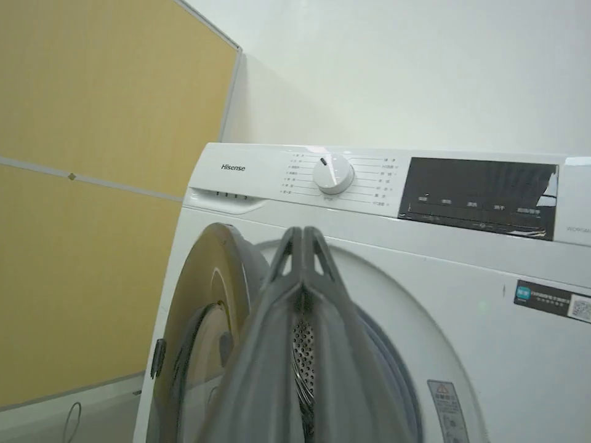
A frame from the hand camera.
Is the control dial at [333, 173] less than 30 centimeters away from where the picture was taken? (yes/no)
no
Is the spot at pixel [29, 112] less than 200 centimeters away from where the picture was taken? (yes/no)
yes
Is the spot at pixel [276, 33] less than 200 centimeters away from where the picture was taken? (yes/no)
yes
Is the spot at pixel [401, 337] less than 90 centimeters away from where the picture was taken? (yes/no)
yes
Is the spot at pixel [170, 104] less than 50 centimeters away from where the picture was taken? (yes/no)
no
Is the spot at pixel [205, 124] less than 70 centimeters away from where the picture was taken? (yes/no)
no
